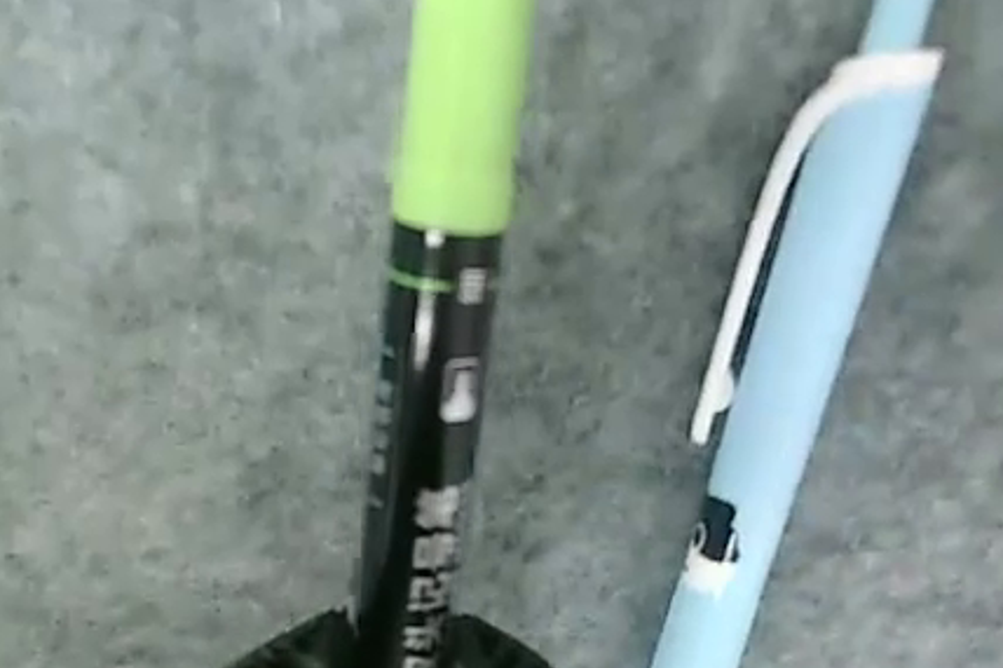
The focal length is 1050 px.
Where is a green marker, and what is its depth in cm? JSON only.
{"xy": [474, 1], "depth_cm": 9.7}
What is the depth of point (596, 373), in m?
0.138
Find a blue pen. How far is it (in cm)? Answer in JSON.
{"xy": [849, 141], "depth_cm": 11.9}
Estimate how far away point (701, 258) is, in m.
0.131
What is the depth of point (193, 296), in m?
0.135
